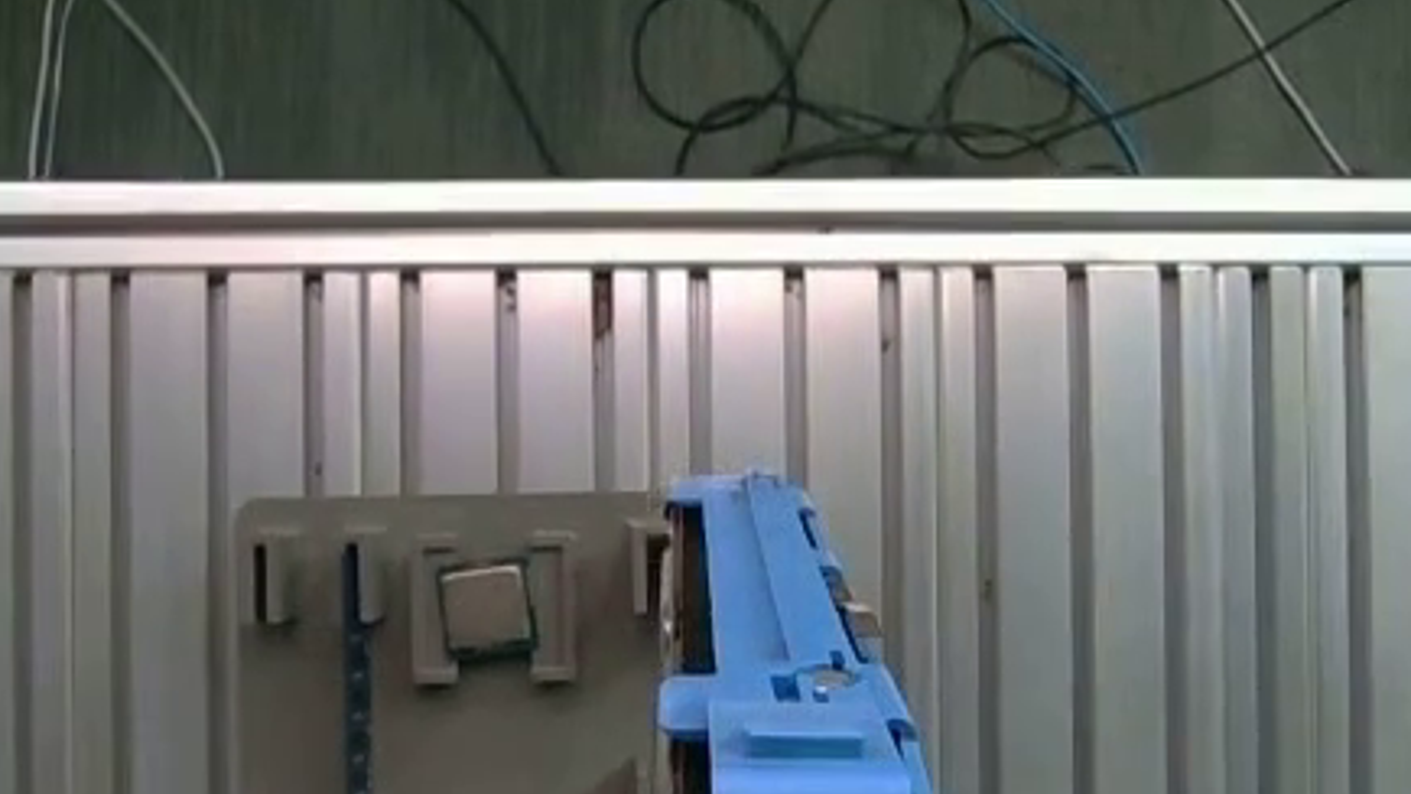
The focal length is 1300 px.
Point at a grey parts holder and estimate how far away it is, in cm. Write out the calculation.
Location: (450, 662)
Opposite edges: (238, 771), (638, 771)
Size in pixels = 638 − 238 = 400 px
Physical size ≈ 16.3 cm
Depth = focal length × physical size / size in pixels = 1300 × 16.3 / 400 = 53.0 cm
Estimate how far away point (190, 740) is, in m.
0.530
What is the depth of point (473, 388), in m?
0.537
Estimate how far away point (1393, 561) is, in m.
0.548
